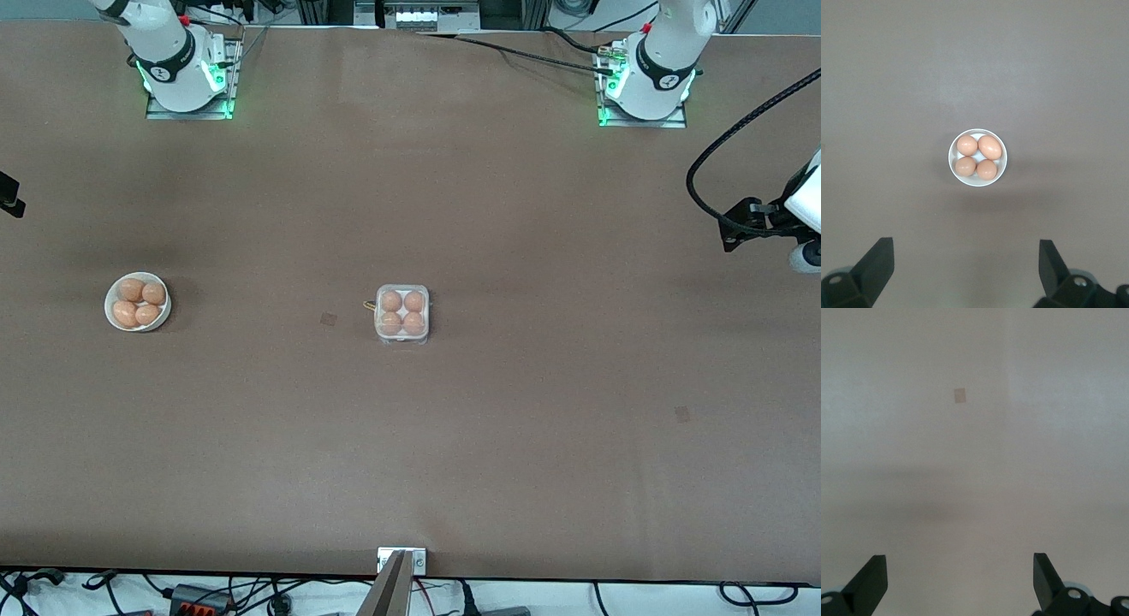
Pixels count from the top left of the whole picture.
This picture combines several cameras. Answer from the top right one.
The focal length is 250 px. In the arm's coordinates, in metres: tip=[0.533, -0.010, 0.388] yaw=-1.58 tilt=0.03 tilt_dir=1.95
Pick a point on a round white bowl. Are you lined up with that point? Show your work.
Round white bowl: at (955, 168)
Going straight down, the gripper lands at: (983, 161)
Error right in the picture ≈ -0.058 m
Error up in the picture ≈ -0.013 m
Picture right, in the arm's axes = (cos(yaw), sin(yaw)) = (cos(-1.58), sin(-1.58)) = (-0.009, -1.000)
Picture up, in the arm's axes = (-sin(yaw), cos(yaw)) = (1.000, -0.009)
Move = error right × picture right + error up × picture up = -0.058 × (-0.009, -1.000) + (-0.013) × (1.000, -0.009) = (-0.012, 0.058) m
New position = tip + move = (0.533, -0.010) + (-0.012, 0.058) = (0.521, 0.048) m
Length of the move = √((-0.012)² + 0.058²) = 0.059 m
Lined up (within 0.02 m)? 0.059 ≥ 0.02, so no
